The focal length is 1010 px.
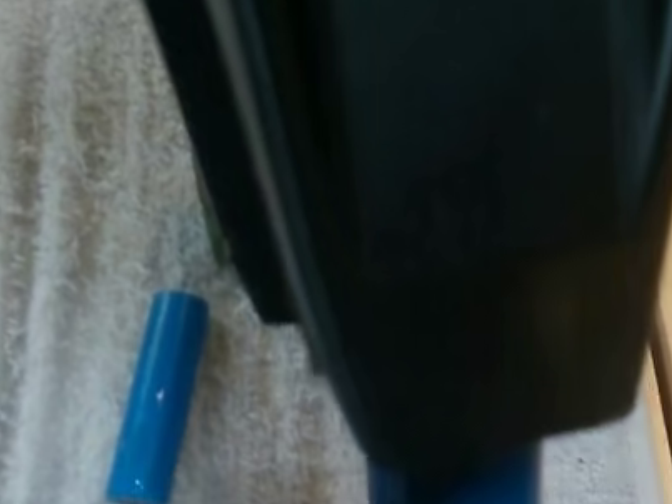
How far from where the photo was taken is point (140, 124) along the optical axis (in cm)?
36.9

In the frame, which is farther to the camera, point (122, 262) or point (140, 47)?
point (140, 47)

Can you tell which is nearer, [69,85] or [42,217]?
[42,217]

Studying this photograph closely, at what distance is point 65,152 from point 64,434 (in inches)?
4.00

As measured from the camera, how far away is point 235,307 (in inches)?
13.24

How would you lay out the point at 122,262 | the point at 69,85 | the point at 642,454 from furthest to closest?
the point at 69,85, the point at 122,262, the point at 642,454

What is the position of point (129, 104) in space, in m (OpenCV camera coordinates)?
(-0.073, -0.053, 0.373)

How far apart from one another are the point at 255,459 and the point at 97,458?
48 millimetres

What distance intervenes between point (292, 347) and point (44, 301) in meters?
0.08

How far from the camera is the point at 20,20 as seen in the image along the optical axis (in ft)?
1.28

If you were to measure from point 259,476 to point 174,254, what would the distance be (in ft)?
0.27

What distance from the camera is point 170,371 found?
315 mm

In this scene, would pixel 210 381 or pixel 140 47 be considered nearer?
pixel 210 381

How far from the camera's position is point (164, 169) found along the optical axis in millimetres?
361

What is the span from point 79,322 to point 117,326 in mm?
12

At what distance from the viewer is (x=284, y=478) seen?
0.31 metres

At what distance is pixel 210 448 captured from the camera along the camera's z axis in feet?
1.04

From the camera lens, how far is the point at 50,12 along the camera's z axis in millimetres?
392

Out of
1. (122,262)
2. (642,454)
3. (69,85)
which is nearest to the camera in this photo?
(642,454)

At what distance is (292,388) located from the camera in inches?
12.75

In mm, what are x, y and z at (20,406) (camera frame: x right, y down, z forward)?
(-98, 48, 325)

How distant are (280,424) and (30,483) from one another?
0.250 feet

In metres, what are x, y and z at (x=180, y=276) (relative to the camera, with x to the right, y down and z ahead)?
(-0.051, 0.008, 0.343)
